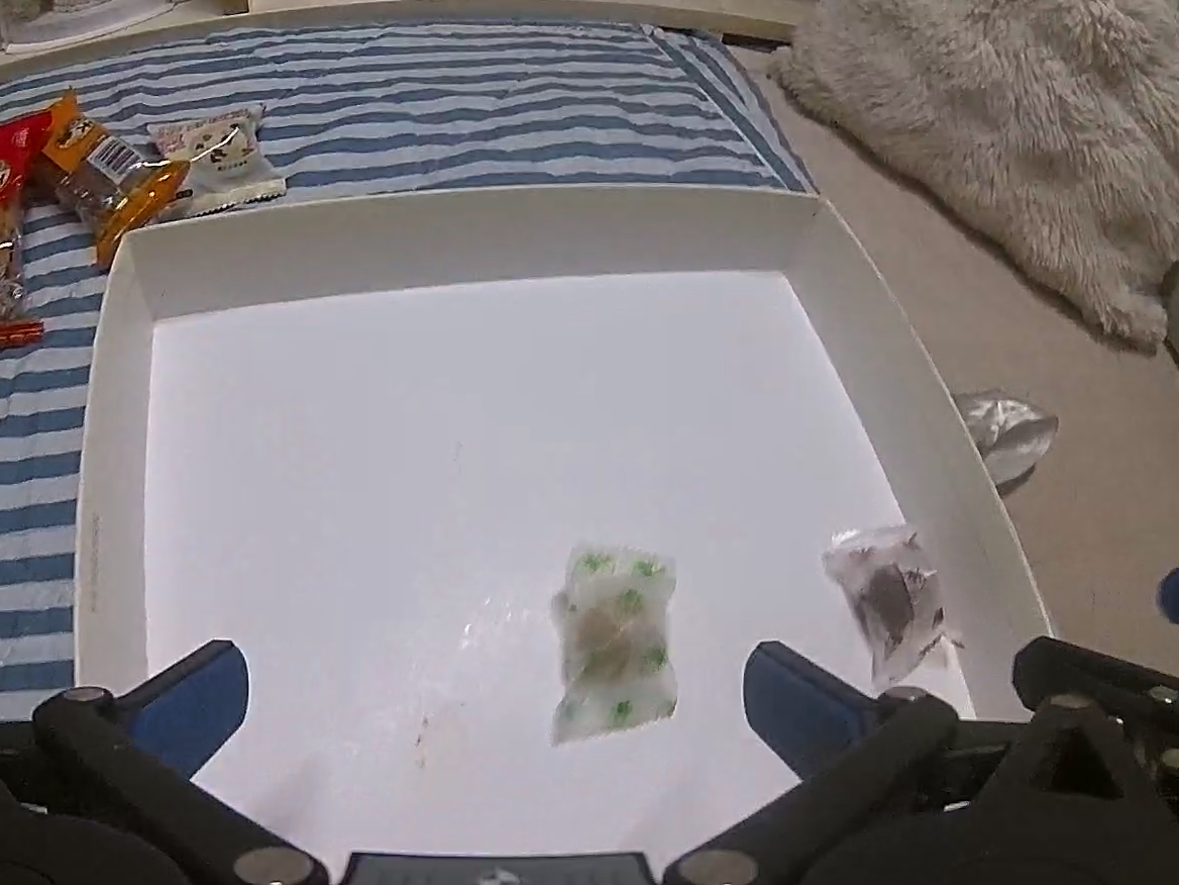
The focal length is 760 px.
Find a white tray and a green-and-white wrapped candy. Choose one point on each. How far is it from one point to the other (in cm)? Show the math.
White tray: at (114, 382), depth ~ 24.5 cm
Green-and-white wrapped candy: at (615, 640), depth ~ 23.1 cm
Difference across the image ~ 19.3 cm
Depth difference = 24.5 - 23.1 = 1.4 cm
Total distance = sqrt(difference across the image**2 + depth difference**2) = sqrt(19.3**2 + 1.4**2) = 19.4 cm
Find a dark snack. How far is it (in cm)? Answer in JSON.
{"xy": [885, 603], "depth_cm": 26.0}
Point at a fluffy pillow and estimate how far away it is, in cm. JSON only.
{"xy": [1044, 29], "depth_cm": 31.3}
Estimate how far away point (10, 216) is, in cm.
27.8
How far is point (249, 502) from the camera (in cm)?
26.5
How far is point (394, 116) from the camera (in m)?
0.376
